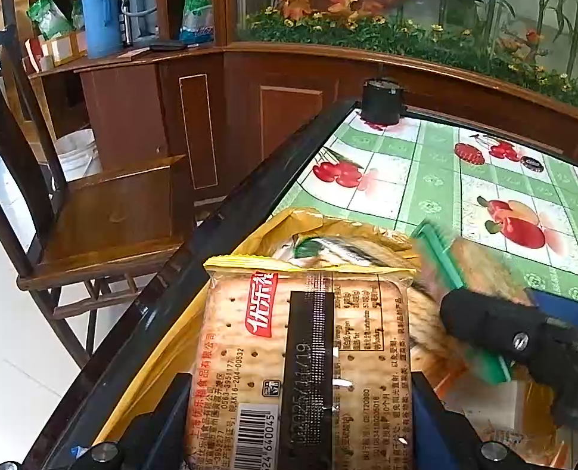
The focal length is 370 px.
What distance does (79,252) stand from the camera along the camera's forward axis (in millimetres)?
694

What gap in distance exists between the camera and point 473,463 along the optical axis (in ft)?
0.20

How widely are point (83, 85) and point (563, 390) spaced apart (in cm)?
163.9

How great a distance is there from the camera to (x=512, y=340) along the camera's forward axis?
9.8cm

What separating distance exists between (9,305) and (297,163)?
1454mm

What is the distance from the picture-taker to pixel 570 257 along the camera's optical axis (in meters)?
0.28

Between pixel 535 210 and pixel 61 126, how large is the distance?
2.02 metres

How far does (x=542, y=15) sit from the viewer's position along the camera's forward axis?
836mm

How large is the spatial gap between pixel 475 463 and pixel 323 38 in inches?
50.24

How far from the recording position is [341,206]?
33.4 cm

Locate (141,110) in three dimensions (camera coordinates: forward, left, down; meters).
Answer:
(1.256, 0.551, -0.483)

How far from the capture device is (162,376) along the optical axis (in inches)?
5.94

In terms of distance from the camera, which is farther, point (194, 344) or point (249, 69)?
point (249, 69)

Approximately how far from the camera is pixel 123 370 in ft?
0.60

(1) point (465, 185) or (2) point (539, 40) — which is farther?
(2) point (539, 40)

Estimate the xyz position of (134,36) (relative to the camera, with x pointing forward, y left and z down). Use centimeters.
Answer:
(125.8, 62.8, -83.2)

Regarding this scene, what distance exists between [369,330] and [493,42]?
126.5cm

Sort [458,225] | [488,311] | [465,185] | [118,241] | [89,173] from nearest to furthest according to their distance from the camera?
[488,311], [458,225], [465,185], [118,241], [89,173]

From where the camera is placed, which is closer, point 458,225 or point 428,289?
point 428,289

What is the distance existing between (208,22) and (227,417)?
1.40 m

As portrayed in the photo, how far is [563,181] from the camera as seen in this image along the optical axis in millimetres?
417

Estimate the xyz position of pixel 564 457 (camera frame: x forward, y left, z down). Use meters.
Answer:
(0.140, -0.164, 0.125)

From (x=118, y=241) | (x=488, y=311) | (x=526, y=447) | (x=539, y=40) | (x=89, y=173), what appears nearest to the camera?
(x=488, y=311)
